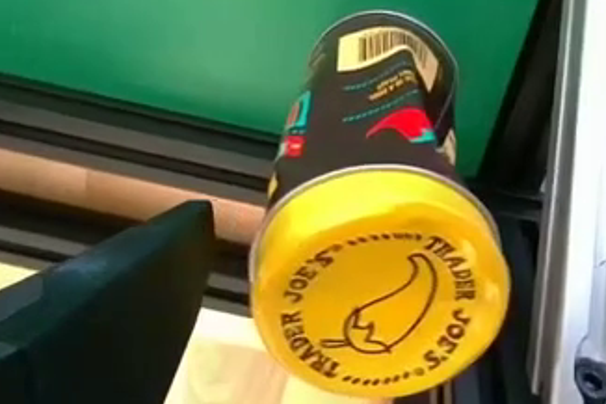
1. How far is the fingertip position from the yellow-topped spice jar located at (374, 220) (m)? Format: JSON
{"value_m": 0.013}
